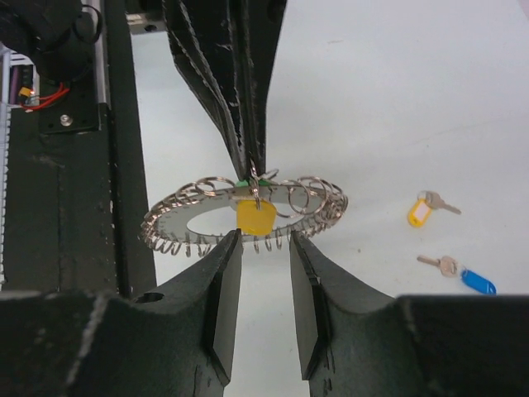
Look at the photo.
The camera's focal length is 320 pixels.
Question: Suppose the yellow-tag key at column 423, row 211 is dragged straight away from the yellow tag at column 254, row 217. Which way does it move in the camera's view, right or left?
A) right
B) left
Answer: A

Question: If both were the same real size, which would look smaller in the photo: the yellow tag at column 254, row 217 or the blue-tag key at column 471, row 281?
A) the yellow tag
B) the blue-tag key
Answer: B

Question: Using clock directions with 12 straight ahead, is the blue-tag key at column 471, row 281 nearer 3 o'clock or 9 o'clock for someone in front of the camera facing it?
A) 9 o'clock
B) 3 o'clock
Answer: A

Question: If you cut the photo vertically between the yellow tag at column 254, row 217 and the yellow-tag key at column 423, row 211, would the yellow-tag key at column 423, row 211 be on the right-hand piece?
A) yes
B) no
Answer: A

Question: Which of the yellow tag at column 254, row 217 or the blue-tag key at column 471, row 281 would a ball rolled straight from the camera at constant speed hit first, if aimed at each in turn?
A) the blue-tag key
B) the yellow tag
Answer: B

